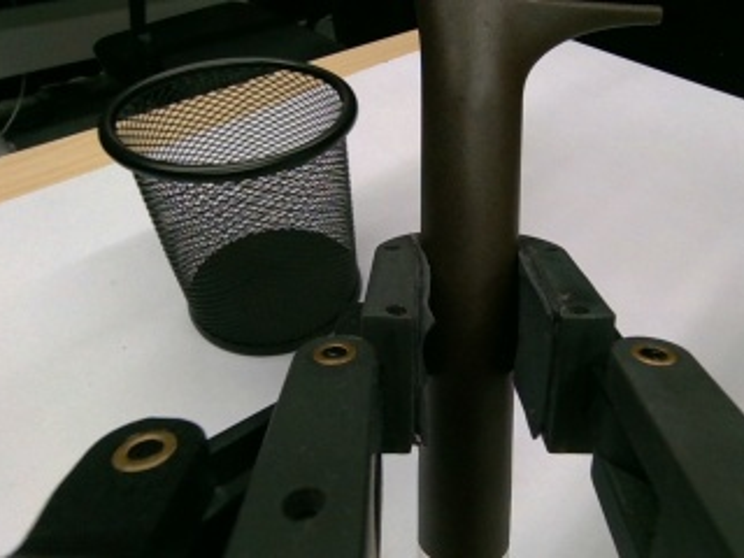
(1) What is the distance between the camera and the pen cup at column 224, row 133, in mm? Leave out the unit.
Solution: 229
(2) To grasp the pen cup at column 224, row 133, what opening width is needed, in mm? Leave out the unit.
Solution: 73
